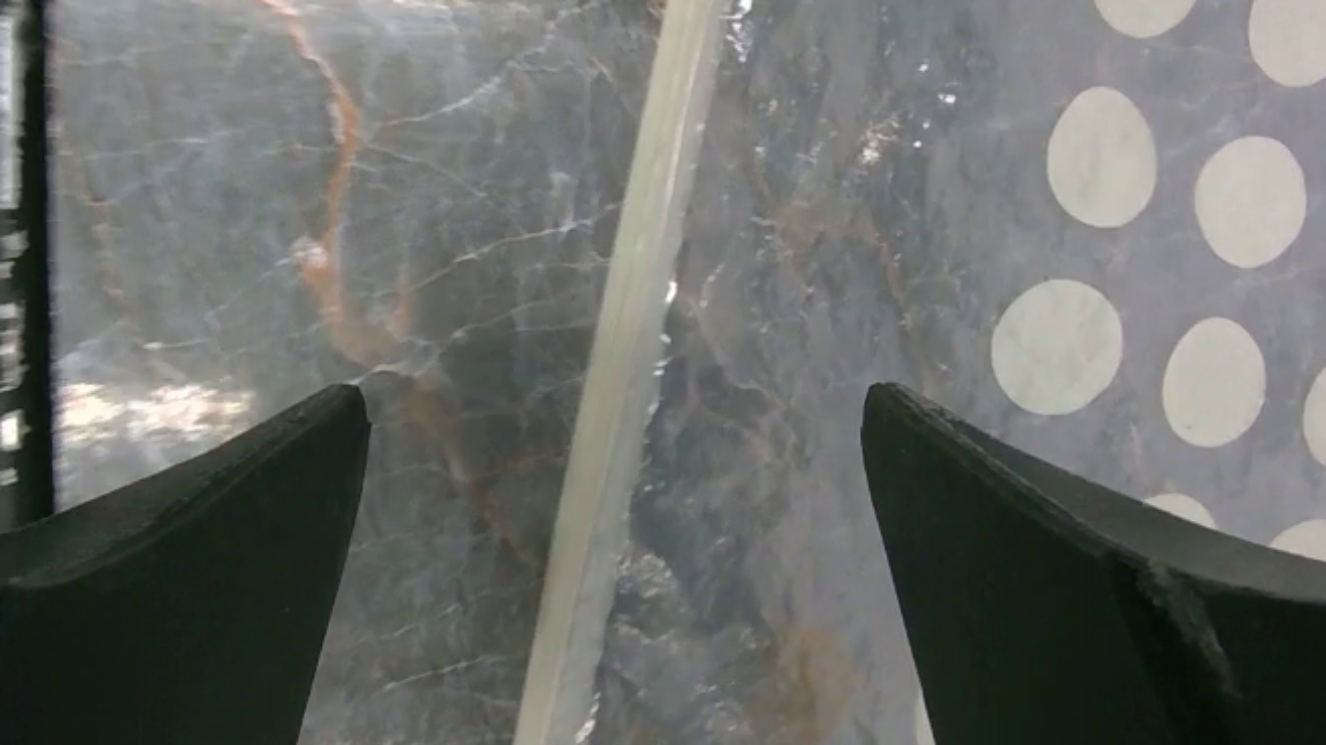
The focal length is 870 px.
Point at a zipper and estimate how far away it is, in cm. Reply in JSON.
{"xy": [649, 278], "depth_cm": 17.0}
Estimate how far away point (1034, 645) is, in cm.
8.8
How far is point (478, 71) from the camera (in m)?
0.16
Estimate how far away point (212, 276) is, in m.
0.15
